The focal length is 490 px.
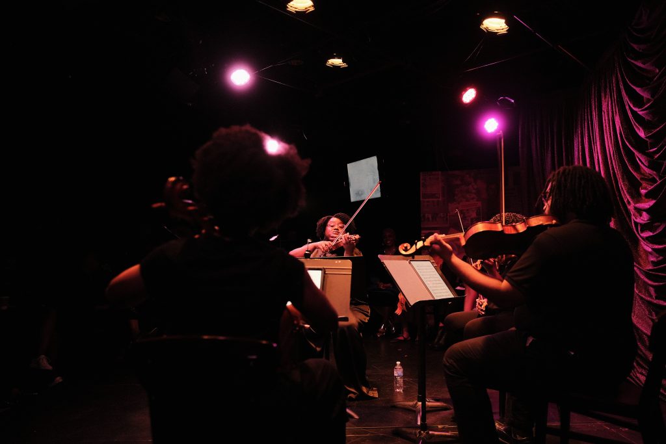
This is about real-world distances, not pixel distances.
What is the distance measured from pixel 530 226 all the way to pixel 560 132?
149 inches

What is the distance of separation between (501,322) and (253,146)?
220 centimetres

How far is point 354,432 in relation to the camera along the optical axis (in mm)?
3295

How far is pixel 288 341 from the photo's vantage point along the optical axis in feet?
5.53

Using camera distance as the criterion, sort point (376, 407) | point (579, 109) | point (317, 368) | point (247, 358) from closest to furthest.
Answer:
point (247, 358), point (317, 368), point (376, 407), point (579, 109)

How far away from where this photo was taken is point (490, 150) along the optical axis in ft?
26.3

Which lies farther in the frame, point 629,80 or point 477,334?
point 629,80

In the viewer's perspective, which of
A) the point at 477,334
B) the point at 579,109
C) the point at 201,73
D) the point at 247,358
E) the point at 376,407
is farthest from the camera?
the point at 201,73

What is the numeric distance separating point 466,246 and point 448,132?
6087 millimetres

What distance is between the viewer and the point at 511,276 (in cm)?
208

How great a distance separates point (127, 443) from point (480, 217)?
5.82 metres

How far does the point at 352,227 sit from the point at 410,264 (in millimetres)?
2074

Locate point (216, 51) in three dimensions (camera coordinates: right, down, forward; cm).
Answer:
(-147, -217, 617)

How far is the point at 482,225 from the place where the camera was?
2471 millimetres

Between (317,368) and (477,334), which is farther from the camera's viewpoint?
(477,334)

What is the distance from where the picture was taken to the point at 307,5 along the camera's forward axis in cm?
496

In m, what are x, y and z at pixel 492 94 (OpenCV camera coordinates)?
(2.27, -1.81, 6.92)

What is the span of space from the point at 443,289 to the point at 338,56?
13.8 feet

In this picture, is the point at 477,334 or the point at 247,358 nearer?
the point at 247,358

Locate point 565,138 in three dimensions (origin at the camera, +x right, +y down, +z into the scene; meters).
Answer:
(2.65, -0.96, 5.56)

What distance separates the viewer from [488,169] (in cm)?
750

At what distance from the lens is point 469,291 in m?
4.19

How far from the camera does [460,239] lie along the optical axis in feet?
8.54
